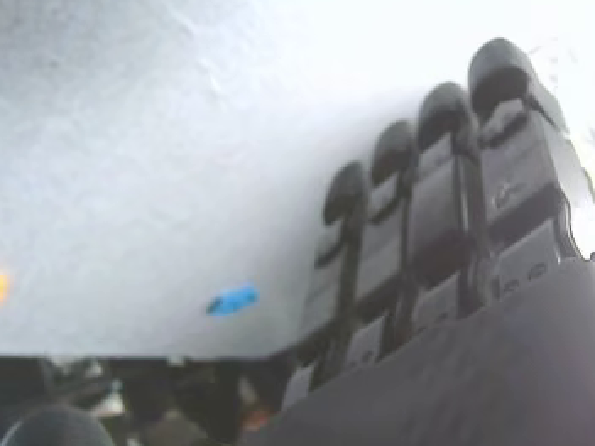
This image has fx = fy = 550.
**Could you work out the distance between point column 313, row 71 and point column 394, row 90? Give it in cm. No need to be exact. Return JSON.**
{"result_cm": 7}

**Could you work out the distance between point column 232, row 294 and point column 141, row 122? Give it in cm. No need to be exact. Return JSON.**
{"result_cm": 32}

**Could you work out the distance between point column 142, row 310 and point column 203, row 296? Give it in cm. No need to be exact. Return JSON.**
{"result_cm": 6}

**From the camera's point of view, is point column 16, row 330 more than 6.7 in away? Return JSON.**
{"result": true}

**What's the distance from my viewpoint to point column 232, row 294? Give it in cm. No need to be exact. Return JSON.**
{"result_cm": 56}

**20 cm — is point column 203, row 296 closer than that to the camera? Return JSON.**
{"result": false}

